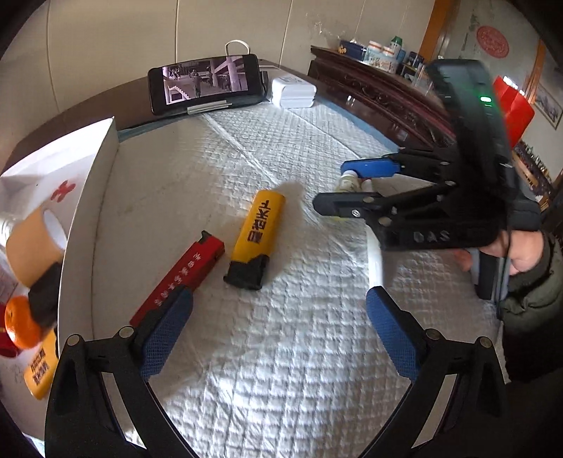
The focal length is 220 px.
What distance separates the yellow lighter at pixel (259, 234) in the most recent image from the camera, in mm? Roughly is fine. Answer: 142 mm
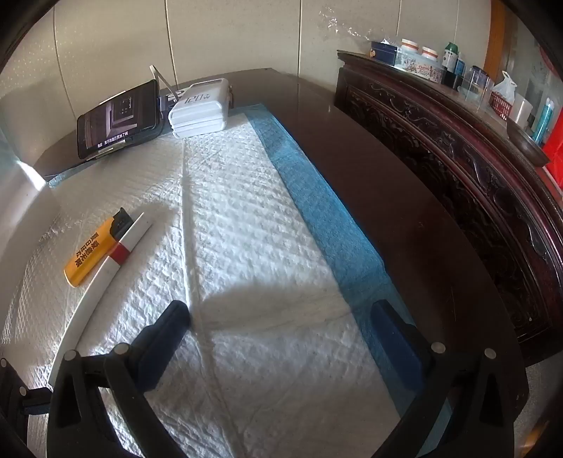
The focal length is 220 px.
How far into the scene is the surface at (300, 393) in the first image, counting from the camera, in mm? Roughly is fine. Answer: 96 mm
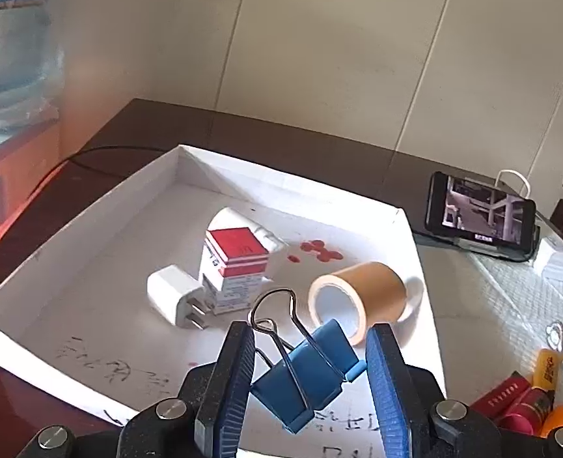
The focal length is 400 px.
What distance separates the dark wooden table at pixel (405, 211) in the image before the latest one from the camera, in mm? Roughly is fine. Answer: 159 mm
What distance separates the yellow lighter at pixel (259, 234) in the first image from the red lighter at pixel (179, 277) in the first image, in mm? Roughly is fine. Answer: 58 mm
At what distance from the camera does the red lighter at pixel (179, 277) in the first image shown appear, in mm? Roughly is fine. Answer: 117 mm
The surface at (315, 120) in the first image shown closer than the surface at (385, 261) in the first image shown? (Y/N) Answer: N
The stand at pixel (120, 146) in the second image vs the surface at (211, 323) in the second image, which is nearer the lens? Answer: The surface at (211, 323) in the second image
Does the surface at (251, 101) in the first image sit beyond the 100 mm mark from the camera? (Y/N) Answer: Y
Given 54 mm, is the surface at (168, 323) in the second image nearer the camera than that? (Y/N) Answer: N
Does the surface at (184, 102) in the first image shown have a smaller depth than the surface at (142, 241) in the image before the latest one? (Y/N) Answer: N
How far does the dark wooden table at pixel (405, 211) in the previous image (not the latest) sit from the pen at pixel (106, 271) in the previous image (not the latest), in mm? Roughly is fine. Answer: 232 mm
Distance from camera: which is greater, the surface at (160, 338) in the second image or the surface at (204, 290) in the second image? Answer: The surface at (204, 290) in the second image
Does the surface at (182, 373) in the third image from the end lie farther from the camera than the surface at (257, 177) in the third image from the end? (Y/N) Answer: N
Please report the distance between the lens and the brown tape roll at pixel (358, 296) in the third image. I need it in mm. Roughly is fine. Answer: 242 mm
